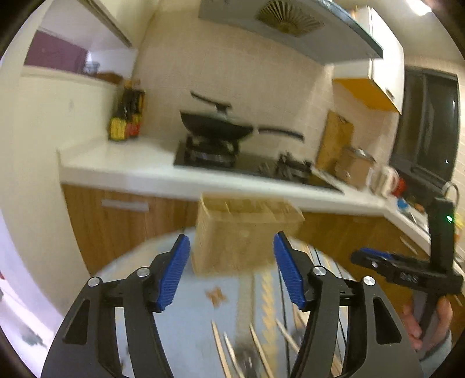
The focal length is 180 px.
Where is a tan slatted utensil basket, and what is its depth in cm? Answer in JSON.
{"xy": [236, 228], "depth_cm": 27.2}
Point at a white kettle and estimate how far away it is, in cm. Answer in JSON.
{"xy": [385, 180], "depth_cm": 90.1}
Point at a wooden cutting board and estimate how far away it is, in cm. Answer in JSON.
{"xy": [338, 133], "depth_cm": 113.2}
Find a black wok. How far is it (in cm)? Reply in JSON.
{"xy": [217, 126], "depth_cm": 59.1}
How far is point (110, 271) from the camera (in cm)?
25.6
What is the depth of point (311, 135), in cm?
112.6
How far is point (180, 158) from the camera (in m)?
0.580
